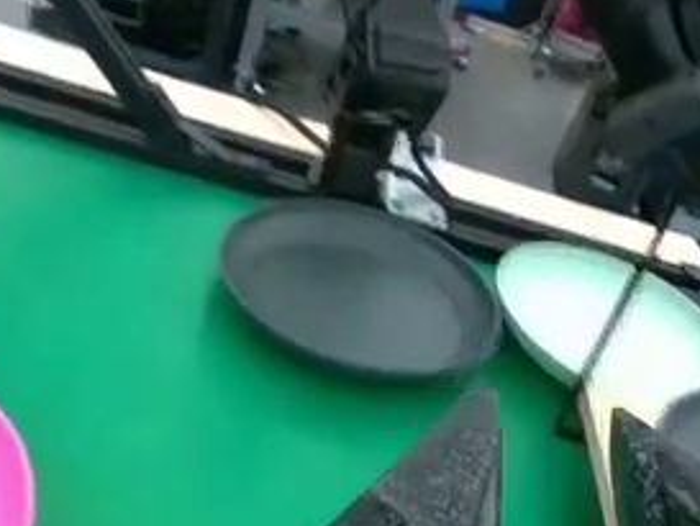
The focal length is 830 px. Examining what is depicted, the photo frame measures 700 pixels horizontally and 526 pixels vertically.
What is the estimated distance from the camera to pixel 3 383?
16.27 inches

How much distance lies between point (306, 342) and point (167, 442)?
0.326 ft

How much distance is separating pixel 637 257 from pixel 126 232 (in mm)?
418

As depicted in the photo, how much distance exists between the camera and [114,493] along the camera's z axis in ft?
1.230

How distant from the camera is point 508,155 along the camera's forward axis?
2.839 metres

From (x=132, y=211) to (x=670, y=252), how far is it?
46.9 centimetres

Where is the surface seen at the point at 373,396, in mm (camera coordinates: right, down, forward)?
(15, 76, 476)

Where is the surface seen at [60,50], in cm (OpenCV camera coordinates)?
(-24.2, -18.0, 74.2)

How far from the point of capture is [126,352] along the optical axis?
45.4 centimetres

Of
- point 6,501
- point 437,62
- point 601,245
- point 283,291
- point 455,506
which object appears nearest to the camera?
point 455,506

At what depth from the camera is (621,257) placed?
0.692 meters

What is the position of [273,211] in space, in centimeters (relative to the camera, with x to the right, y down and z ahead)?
(-5.0, -3.5, 57.8)

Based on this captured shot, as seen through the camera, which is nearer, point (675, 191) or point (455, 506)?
point (455, 506)

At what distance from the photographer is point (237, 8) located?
265.5 cm

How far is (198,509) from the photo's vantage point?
378 millimetres

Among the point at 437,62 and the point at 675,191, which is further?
the point at 437,62

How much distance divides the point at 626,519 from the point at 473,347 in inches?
17.04

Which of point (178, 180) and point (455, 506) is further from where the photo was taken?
point (178, 180)

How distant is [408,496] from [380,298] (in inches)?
18.79

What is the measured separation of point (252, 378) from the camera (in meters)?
0.462

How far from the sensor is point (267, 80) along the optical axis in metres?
2.610

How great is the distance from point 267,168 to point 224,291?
15.1 centimetres

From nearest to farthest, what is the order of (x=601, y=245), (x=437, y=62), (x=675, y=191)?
(x=675, y=191)
(x=437, y=62)
(x=601, y=245)
